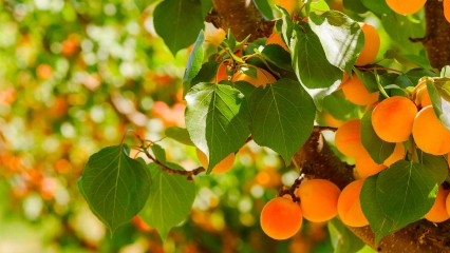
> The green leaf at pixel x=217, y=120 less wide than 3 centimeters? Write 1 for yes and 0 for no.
0
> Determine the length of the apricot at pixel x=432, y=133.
around 4.3 centimeters
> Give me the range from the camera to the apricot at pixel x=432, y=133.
It's roughly 103.4 centimeters from the lens.
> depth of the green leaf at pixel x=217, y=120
106.5 centimeters, roughly.
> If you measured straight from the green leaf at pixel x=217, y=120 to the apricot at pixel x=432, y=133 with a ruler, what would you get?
Roughly 19.8 centimeters.
